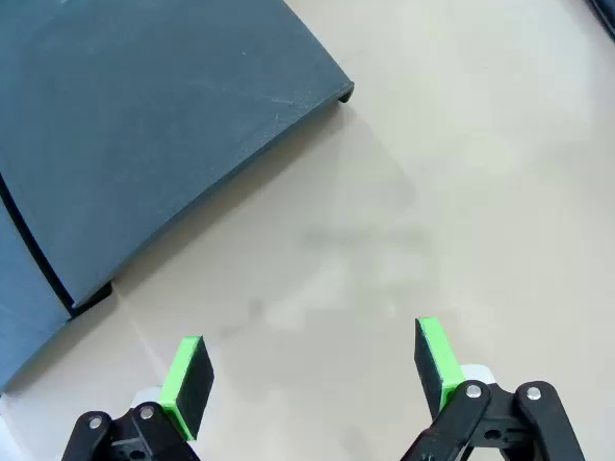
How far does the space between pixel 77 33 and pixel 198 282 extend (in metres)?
0.189

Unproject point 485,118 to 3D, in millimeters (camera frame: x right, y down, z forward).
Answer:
(123, -78, 234)

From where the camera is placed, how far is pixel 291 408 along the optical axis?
237 mm

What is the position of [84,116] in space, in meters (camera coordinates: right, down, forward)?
(-0.134, -0.069, 0.192)

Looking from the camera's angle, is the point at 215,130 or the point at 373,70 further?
the point at 373,70

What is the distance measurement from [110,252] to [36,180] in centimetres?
7.3

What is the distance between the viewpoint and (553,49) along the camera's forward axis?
22.9 centimetres

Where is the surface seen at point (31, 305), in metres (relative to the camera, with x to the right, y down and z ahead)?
(-0.188, 0.051, 0.206)

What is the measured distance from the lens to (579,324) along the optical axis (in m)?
0.210

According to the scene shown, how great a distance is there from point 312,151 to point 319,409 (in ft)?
0.570

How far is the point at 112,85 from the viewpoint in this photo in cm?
19.0

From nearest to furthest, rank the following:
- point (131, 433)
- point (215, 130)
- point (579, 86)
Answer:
point (131, 433), point (215, 130), point (579, 86)

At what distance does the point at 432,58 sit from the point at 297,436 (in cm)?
28.3

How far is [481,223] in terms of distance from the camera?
0.751 ft

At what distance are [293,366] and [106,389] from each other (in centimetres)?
16.2

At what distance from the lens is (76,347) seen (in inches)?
10.55

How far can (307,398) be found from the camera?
23.6cm

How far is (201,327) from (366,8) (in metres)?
0.267

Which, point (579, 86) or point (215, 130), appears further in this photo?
point (579, 86)

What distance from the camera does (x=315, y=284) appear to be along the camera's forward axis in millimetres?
242

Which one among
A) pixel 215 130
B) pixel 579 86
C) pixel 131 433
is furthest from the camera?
pixel 579 86

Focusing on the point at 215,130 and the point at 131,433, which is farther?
the point at 215,130

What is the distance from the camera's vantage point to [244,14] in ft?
0.607
